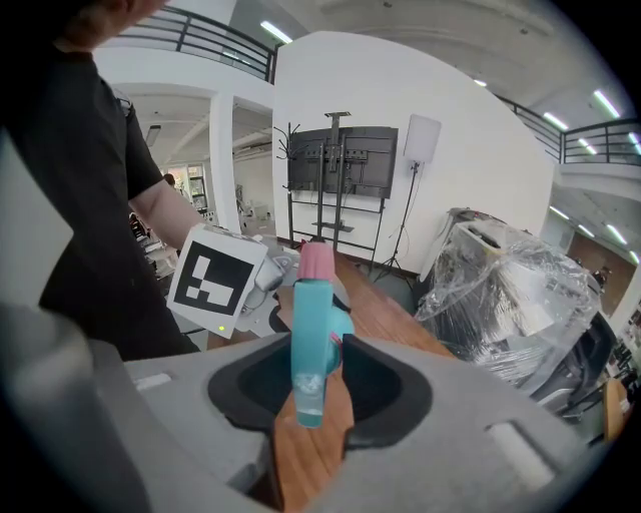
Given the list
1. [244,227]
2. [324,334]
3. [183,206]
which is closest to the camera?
[324,334]

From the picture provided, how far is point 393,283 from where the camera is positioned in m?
1.617

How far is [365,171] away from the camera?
1.283m

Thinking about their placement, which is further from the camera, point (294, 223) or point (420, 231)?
point (294, 223)

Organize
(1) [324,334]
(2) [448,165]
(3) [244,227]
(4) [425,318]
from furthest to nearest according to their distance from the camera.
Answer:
(3) [244,227] > (2) [448,165] > (4) [425,318] > (1) [324,334]

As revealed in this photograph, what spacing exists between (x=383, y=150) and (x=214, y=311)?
5.171 feet

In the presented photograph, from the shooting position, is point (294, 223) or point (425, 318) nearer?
point (425, 318)

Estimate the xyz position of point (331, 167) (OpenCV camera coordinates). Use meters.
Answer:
(0.086, -0.848, 1.331)

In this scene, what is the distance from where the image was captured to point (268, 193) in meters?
3.948

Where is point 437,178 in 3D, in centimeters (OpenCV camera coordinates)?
(106.6, -71.9, 111.6)

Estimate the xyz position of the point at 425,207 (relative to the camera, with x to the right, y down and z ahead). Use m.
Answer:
(1.001, -0.471, 1.272)

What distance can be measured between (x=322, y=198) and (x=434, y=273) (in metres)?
1.207

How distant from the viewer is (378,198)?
4.654ft

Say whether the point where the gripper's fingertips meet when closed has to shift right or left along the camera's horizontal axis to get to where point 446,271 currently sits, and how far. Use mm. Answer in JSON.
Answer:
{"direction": "right", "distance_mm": 533}

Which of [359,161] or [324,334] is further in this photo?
[359,161]

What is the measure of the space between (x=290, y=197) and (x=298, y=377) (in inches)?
68.25

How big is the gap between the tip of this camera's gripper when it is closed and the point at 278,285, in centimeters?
5.5

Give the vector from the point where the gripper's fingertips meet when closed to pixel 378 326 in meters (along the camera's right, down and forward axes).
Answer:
(0.167, 0.146, 0.290)

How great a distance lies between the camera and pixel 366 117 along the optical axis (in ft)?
3.746

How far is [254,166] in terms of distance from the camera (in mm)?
3824

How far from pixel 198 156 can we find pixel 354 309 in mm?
6017

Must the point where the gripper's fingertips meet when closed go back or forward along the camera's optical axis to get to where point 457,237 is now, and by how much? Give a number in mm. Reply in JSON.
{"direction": "forward", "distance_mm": 389}

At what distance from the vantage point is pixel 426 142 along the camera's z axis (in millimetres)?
914

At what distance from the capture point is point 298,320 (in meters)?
0.081

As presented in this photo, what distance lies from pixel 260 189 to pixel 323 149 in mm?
3391

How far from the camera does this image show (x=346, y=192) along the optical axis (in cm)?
142.1

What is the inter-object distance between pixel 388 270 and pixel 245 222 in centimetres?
382.7
